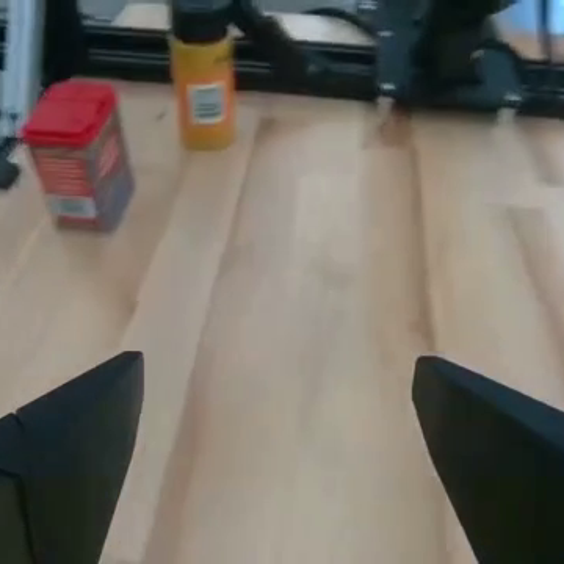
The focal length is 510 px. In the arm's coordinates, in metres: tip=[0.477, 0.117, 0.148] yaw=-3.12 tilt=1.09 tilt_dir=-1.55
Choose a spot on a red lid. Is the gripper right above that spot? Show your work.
Red lid: pixel (77, 104)
Where the gripper would land: (267, 562)
Error right in the image ≈ -0.117 m
Error up in the image ≈ 0.242 m
Image right, in the arm's axes = (cos(yaw), sin(yaw)) = (cos(-3.12), sin(-3.12)) = (-1.000, -0.022)
Image up, in the arm's axes = (-sin(yaw), cos(yaw)) = (0.022, -1.000)
Move = error right · image right + error up · image up = -0.117 · (-1.000, -0.022) + 0.242 · (0.022, -1.000) = (0.122, -0.239) m
New position = tip + move = (0.477, 0.117) + (0.122, -0.239) = (0.599, -0.122) m
Length of the move = √(0.122² + (-0.239)²) = 0.268 m
Lined up (within 0.02 m)? 0.268 ≥ 0.02, so no
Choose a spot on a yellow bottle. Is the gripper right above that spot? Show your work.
Yellow bottle: pixel (202, 69)
Where the gripper would land: (267, 562)
Error right in the image ≈ -0.041 m
Error up in the image ≈ 0.310 m
Image right, in the arm's axes = (cos(yaw), sin(yaw)) = (cos(-3.12), sin(-3.12)) = (-1.000, -0.022)
Image up, in the arm's axes = (-sin(yaw), cos(yaw)) = (0.022, -1.000)
Move = error right · image right + error up · image up = -0.041 · (-1.000, -0.022) + 0.310 · (0.022, -1.000) = (0.048, -0.309) m
New position = tip + move = (0.477, 0.117) + (0.048, -0.309) = (0.525, -0.192) m
Length of the move = √(0.048² + (-0.309)²) = 0.313 m
Lined up (within 0.02 m)? 0.313 ≥ 0.02, so no
